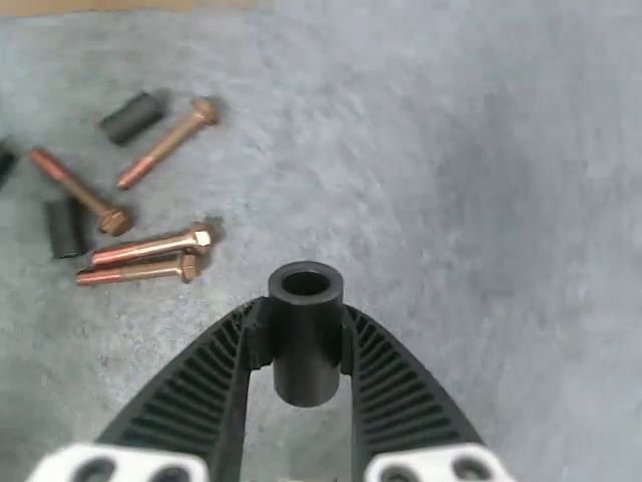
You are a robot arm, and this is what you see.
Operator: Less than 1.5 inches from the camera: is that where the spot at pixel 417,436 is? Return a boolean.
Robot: False
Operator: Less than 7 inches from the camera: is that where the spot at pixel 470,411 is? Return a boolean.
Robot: False
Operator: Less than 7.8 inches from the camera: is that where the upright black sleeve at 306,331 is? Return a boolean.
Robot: True
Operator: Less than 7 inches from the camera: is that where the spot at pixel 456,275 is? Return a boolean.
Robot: False
